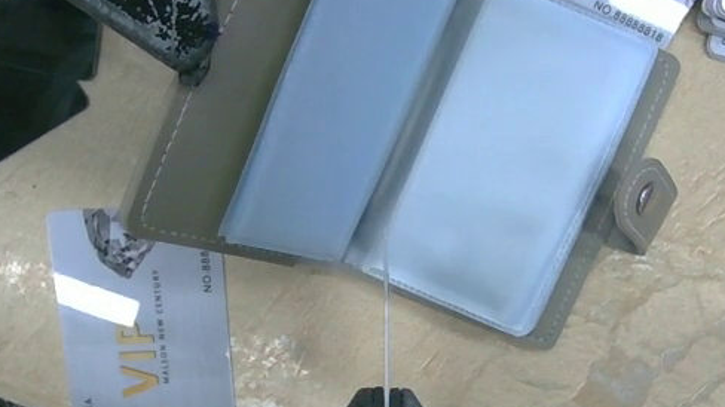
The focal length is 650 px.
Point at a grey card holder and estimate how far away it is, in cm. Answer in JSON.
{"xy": [186, 181], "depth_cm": 14.8}
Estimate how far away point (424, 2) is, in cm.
17.5
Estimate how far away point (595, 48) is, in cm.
19.6
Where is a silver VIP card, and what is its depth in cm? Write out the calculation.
Location: (141, 297)
Edges: (63, 339), (226, 325)
Apparent size = √((226 - 63)² + (339 - 325)²) = 164 px
Physical size ≈ 5.3 cm
Depth = focal length · physical size / apparent size = 650 · 5.3 / 164 = 21.0 cm
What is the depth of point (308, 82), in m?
0.156
